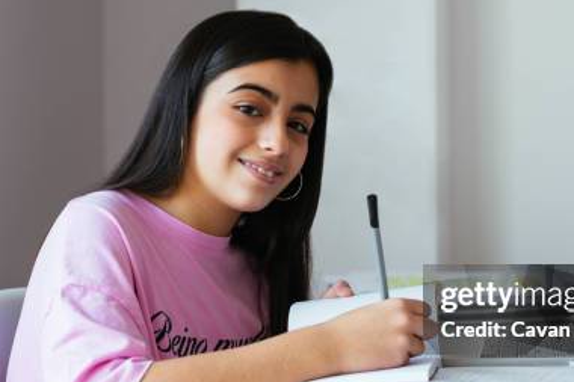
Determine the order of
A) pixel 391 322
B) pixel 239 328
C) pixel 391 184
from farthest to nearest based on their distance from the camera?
pixel 391 184 > pixel 239 328 > pixel 391 322

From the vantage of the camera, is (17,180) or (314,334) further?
(17,180)

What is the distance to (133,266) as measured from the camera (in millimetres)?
1097

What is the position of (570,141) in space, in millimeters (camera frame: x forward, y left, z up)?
(2106, -582, 103)

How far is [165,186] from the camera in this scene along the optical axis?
1.24 m

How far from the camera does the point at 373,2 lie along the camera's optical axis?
209 cm

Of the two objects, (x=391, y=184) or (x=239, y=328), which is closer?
(x=239, y=328)

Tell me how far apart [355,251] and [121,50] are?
2.73ft

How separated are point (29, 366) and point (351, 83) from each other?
3.75 feet

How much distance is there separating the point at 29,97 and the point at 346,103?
67 cm

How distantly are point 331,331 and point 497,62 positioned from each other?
1.32 m

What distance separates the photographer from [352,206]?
210 cm

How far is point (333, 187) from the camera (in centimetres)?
210

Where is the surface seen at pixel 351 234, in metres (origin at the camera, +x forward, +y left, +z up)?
(2.10, -0.13, -0.09)

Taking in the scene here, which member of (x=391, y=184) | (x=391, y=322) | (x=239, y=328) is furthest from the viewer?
(x=391, y=184)

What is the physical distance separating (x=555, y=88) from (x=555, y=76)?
0.08 ft

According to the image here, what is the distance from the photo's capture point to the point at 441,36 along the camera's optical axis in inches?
83.0

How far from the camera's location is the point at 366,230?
209 centimetres

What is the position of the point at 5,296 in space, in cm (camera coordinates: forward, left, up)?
(120, 32, -12)

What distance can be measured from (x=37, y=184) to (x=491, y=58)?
1.00 meters

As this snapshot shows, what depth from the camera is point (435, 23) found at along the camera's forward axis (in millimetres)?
2077

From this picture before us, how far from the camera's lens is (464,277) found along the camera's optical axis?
6.07ft

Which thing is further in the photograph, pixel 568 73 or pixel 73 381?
pixel 568 73
